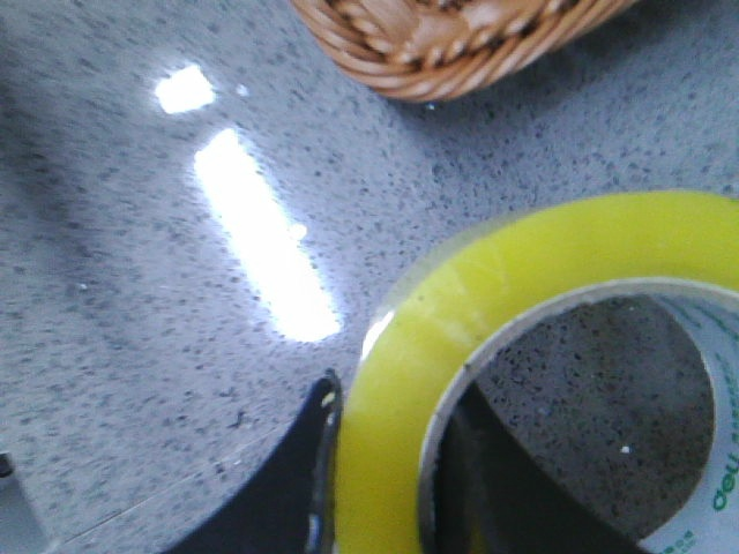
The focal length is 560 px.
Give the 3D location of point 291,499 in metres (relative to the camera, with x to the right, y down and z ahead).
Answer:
(-0.012, 0.033, 0.080)

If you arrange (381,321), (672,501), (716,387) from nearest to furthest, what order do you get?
(381,321)
(716,387)
(672,501)

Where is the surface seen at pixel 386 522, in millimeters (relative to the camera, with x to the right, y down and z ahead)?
(2, 40, 89)

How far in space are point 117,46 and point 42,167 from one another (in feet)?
0.180

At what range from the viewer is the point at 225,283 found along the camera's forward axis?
0.215 metres

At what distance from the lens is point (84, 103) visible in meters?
0.220

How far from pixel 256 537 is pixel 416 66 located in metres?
0.117

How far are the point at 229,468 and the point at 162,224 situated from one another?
0.095m

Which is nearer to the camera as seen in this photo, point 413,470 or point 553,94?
point 413,470

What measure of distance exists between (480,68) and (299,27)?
9.9 cm

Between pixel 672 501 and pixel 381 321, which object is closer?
pixel 381 321

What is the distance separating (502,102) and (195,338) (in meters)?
0.145

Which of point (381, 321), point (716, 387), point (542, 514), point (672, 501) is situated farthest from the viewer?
point (672, 501)

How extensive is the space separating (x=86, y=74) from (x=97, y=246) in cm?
6.7

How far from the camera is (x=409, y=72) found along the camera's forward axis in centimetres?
14.5

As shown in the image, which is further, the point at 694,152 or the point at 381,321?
the point at 694,152

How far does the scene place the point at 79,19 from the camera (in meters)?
0.221

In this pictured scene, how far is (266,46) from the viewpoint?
0.707 feet

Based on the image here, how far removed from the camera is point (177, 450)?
0.215m

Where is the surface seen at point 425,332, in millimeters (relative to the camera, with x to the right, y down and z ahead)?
(8, 10, 87)

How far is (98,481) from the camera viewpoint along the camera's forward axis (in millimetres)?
217

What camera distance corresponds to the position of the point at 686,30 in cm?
20.7

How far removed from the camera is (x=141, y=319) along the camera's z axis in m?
0.217
